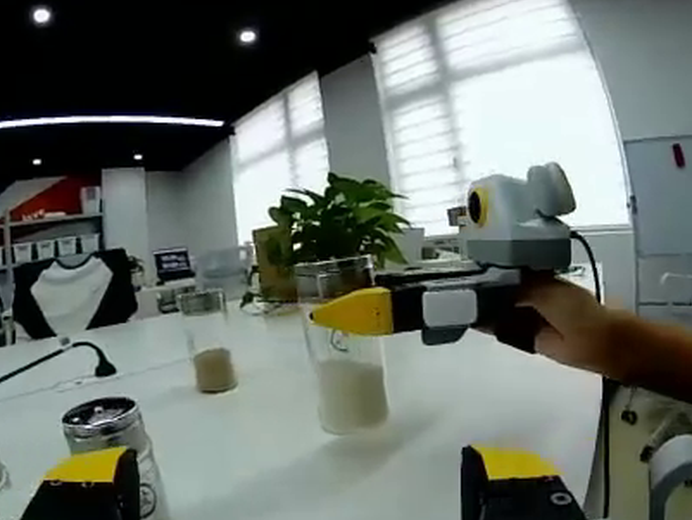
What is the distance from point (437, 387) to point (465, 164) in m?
2.299

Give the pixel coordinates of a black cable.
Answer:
[0, 380]

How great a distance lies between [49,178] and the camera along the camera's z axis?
12.607ft

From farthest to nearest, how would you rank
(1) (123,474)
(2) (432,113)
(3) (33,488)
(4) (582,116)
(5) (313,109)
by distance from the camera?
(5) (313,109) > (2) (432,113) > (4) (582,116) > (3) (33,488) > (1) (123,474)

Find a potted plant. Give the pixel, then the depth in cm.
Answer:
(335, 218), 93.6 cm

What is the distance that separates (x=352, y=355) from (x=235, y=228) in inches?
174.75

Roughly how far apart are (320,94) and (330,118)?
1.037ft

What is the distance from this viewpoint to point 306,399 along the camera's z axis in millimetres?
369

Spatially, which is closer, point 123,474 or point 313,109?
point 123,474

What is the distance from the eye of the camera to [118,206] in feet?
14.663

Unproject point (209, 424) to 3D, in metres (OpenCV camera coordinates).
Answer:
(-0.131, 0.160, 0.311)

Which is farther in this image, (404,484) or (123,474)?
(404,484)

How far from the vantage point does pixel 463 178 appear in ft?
7.908

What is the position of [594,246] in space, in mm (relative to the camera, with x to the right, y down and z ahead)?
(1540, -121, 1860)

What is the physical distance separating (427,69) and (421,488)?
2.838 m

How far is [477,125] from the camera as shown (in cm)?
228.7

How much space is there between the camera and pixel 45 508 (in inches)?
1.91

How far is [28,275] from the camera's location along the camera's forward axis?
2.974 ft

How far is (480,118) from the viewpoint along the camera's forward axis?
226.4 cm
